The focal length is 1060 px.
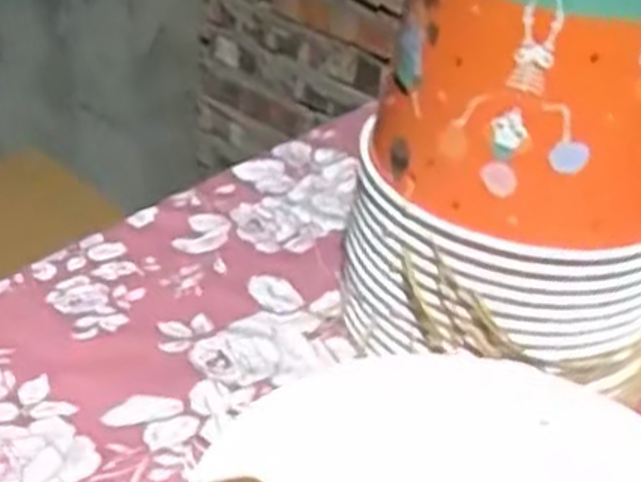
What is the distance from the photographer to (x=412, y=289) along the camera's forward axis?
1.638ft

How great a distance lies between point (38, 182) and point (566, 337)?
87.2cm

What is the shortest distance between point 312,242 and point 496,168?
0.614 feet

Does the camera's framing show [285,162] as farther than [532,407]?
Yes

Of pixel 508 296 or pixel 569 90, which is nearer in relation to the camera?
pixel 569 90

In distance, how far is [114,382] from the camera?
515 mm

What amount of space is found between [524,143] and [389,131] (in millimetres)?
68

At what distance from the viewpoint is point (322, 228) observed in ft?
2.101

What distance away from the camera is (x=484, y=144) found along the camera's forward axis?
459mm

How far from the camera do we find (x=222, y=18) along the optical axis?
147.9 centimetres

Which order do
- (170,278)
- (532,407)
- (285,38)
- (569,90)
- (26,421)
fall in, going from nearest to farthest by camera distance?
(532,407), (569,90), (26,421), (170,278), (285,38)

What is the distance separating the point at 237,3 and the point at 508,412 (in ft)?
3.862

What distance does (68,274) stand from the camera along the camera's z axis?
57.9cm

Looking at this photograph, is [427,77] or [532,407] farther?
[427,77]

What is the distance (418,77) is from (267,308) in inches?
6.47

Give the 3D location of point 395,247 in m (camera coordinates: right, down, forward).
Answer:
(0.035, 0.003, 0.500)

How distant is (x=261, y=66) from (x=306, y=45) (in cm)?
10.2

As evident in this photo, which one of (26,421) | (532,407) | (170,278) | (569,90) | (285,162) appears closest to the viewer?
(532,407)

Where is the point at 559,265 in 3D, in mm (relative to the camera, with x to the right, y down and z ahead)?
(105, 10, 477)

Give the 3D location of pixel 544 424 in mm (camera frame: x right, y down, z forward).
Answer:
(71, 58, 345)

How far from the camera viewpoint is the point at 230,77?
1535 mm

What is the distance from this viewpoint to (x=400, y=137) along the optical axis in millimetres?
486

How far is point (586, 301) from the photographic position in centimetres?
49.4
